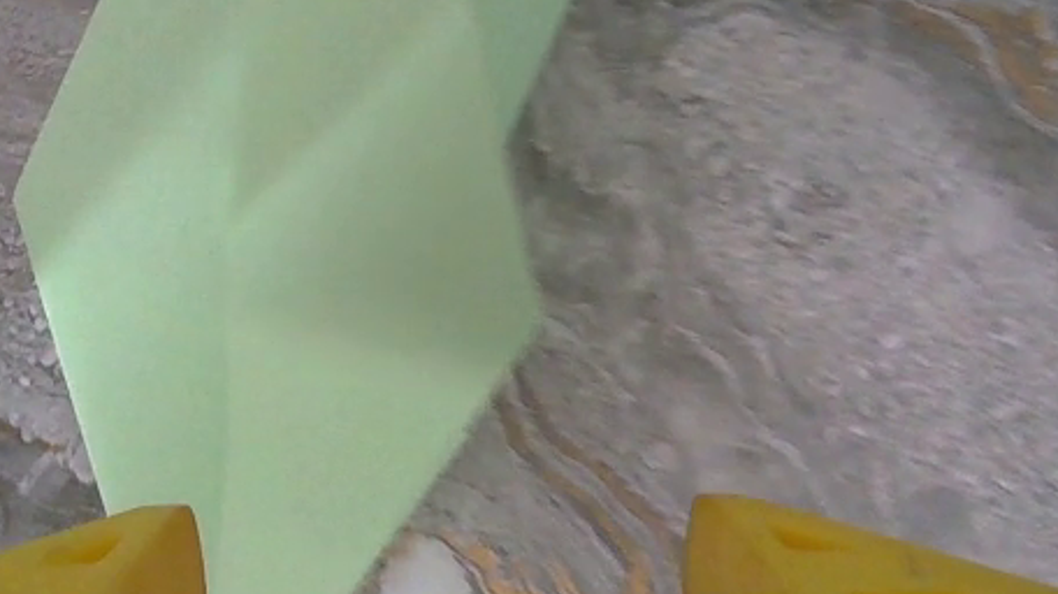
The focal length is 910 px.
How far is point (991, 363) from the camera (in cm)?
16.5
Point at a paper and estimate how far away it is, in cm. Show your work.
Pixel: (270, 214)
Edge pixels: (56, 102), (538, 320)
Size in pixels = sqrt((538 - 56)^2 + (320 - 102)^2) = 529 px
Real size: about 11.8 cm
Depth = focal length * real size / size in pixels = 910 * 11.8 / 529 = 20.3 cm
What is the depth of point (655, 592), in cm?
17.5
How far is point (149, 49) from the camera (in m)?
0.20
